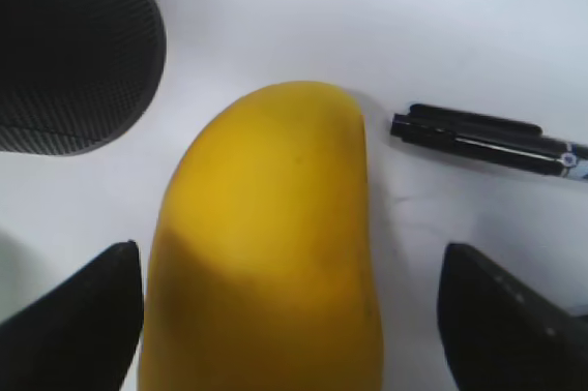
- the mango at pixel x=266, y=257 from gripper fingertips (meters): 0.024
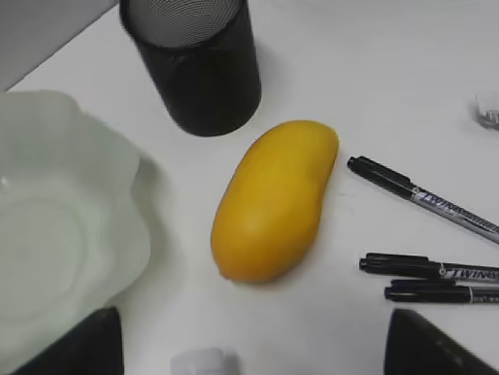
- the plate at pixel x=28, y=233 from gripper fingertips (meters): 0.293
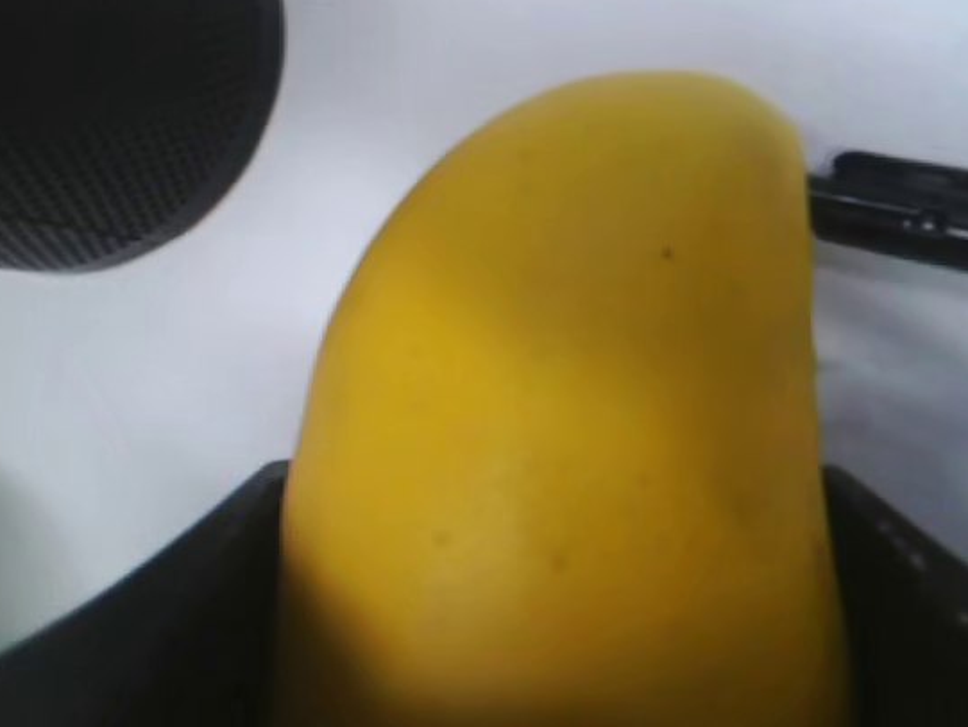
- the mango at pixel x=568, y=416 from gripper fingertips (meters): 0.049
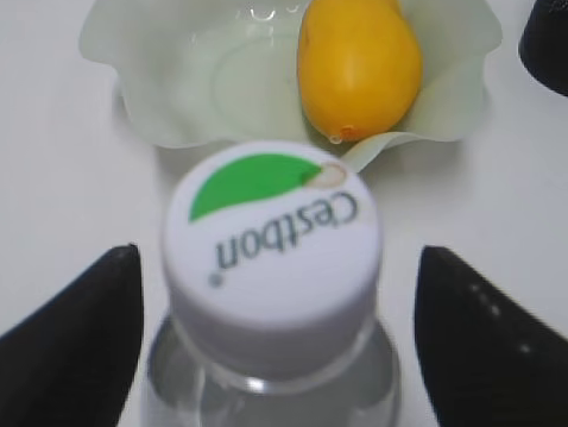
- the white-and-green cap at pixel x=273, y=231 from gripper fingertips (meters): 0.040
